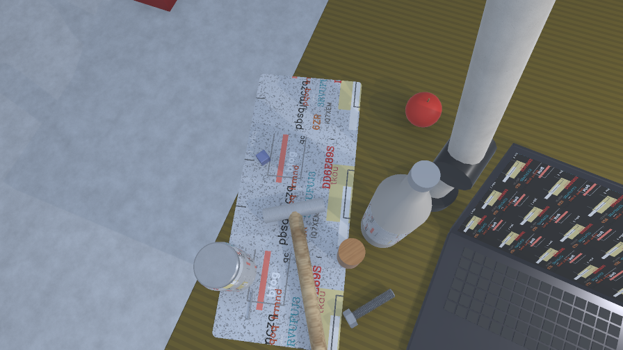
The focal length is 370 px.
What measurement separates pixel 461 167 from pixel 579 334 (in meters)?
0.37

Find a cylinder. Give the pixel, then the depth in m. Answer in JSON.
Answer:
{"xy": [350, 253], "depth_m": 0.581}

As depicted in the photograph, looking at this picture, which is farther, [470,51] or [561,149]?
[470,51]

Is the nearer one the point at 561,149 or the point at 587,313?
the point at 587,313

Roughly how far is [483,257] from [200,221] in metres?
0.97

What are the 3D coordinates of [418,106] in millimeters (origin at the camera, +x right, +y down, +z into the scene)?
(196, -125, 678)

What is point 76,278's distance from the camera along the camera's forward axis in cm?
126.6

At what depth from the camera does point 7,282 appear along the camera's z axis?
1269mm

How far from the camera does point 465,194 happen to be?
68.3 centimetres

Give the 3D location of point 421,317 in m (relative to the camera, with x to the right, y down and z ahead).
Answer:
(0.181, 0.233, 0.609)

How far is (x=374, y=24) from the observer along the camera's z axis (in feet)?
2.65

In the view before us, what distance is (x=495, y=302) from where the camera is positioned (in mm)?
612

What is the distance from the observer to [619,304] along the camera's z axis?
604 mm

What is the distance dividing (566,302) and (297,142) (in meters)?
0.54

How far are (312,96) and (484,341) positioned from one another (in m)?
0.53

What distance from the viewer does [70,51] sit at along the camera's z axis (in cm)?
156.1

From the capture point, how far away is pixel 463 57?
2.543 feet

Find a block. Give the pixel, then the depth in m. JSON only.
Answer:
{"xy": [263, 157], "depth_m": 0.696}

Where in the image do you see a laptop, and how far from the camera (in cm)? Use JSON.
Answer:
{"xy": [530, 263], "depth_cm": 62.4}

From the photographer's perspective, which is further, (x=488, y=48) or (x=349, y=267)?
(x=349, y=267)

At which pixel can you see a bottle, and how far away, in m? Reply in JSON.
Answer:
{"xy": [400, 205], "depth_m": 0.449}
